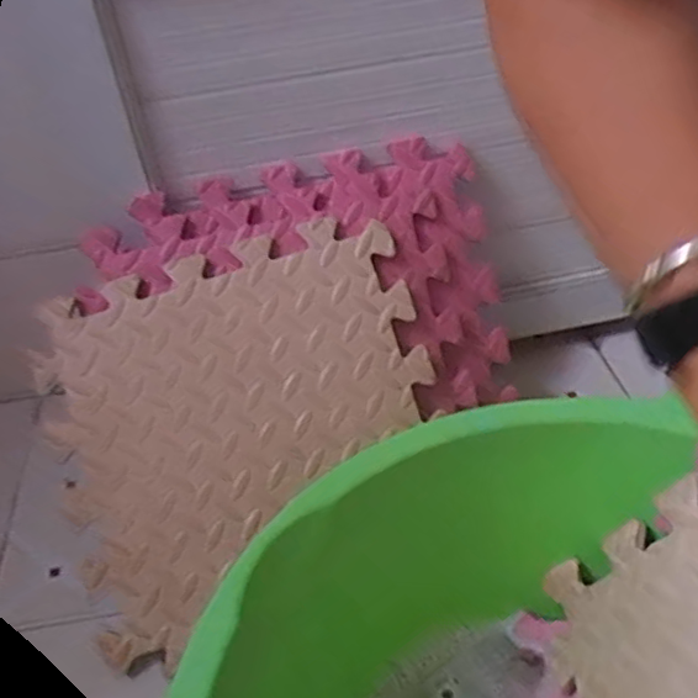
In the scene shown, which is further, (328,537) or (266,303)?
(266,303)

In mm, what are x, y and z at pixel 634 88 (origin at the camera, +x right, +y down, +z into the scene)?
(104, -95, 268)

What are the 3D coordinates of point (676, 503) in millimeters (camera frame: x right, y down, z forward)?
(178, 84, 400)

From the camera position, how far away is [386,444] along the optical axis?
16.16 inches

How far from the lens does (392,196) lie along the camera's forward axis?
619 millimetres

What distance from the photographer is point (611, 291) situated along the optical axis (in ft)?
2.444

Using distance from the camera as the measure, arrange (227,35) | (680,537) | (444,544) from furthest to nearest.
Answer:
(227,35)
(444,544)
(680,537)

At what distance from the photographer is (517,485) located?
44.1cm

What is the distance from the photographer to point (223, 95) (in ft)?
1.926

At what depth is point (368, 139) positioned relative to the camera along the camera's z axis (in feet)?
2.043

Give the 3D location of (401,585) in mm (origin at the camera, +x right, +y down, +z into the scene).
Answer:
(32, 145, 451)

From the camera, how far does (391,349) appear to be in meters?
0.592

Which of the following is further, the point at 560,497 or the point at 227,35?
the point at 227,35

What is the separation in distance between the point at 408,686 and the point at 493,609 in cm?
7.4

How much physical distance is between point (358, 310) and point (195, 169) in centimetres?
18.0

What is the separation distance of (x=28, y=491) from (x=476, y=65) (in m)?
0.517

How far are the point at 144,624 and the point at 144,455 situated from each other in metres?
0.124

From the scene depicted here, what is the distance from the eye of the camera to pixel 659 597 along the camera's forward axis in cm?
40.2

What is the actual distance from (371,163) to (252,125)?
0.105 meters

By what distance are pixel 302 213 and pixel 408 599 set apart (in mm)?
308

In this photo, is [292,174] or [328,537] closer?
[328,537]

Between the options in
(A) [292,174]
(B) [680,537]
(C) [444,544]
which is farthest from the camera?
(A) [292,174]

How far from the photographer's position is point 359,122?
61.8 centimetres
